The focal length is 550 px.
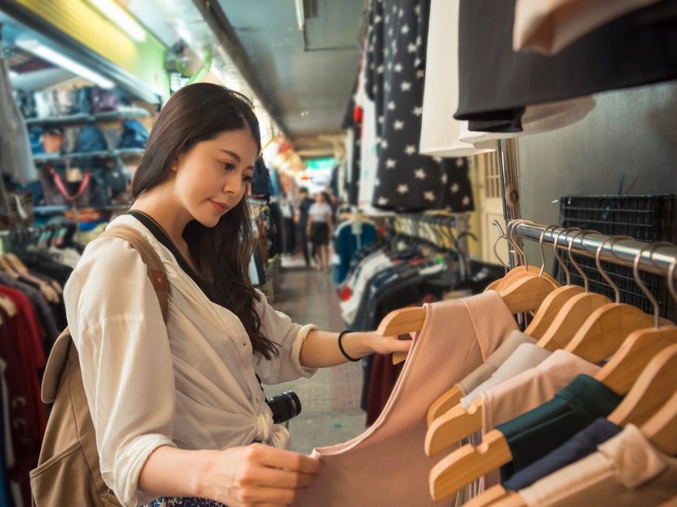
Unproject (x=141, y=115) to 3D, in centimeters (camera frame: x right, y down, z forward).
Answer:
(-178, -125, 500)

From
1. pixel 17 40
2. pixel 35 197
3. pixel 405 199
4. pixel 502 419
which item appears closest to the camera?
pixel 502 419

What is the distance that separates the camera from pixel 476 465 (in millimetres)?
582

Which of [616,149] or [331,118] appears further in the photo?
[331,118]

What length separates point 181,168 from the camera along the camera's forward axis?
98cm

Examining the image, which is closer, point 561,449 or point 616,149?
point 561,449

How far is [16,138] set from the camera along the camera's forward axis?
2.87m

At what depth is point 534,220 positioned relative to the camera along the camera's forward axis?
168cm

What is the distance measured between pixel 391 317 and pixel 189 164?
17.7 inches

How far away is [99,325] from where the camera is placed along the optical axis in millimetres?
806

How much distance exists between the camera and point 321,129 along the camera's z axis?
1873 millimetres

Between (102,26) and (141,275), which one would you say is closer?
(141,275)

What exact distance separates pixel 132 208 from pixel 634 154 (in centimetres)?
104

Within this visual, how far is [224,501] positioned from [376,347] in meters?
0.44

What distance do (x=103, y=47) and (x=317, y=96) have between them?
293 cm

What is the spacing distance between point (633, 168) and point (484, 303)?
1.94ft

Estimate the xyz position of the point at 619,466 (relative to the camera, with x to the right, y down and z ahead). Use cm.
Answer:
(27, 21, 54)

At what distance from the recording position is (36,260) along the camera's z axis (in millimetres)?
2449

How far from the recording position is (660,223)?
1086mm

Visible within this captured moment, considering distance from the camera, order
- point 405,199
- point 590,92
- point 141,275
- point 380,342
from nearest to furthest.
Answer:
point 590,92 < point 141,275 < point 380,342 < point 405,199

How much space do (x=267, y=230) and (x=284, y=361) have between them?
30cm

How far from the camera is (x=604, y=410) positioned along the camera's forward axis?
2.03ft

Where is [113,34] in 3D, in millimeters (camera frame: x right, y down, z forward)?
(-1705, -1660, 4185)
